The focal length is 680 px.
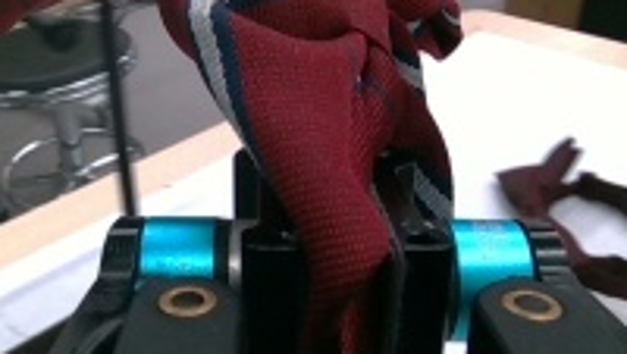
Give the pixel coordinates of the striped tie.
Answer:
(293, 54)

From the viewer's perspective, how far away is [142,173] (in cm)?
48.6

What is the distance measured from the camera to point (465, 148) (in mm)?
508

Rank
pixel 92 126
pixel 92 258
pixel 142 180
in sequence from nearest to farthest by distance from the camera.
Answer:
pixel 92 258, pixel 142 180, pixel 92 126

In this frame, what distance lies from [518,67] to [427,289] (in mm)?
585

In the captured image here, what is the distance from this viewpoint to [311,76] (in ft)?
0.256

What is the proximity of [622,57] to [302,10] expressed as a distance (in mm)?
687

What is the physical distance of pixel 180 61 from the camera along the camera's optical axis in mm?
2245

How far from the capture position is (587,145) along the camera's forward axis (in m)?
0.513

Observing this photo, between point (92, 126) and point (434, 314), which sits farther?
point (92, 126)

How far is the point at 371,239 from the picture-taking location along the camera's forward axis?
0.263ft

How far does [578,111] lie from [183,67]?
178.2 centimetres

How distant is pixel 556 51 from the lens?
0.663 m

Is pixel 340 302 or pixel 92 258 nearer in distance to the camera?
pixel 340 302

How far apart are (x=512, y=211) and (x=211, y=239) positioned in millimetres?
382

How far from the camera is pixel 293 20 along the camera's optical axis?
3.18 inches

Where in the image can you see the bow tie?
(622,236)

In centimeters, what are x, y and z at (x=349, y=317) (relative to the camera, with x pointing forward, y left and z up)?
(8.1, -0.4, -1.6)

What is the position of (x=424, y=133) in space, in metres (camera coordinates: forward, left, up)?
(0.101, -0.016, 0.006)
